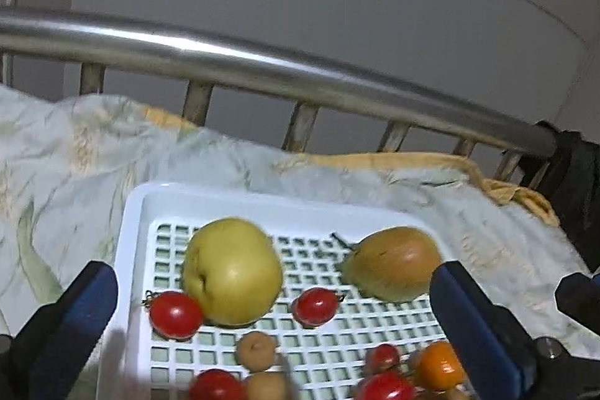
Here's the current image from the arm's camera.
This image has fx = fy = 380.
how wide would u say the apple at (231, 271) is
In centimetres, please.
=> That'd be about 6.3 centimetres.
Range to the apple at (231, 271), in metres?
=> Roughly 0.223 metres.
